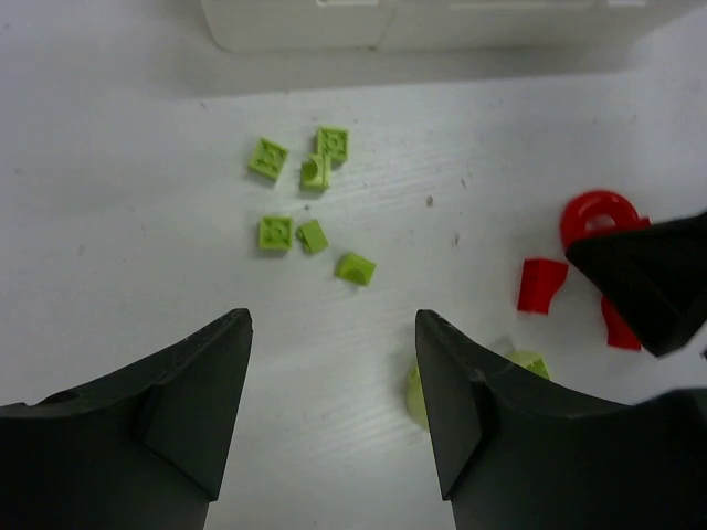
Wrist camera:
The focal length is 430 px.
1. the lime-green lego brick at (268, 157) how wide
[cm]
1.6 centimeters
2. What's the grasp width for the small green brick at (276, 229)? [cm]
1.5 centimeters
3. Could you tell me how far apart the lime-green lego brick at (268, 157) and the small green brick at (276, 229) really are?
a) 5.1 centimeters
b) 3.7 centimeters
b
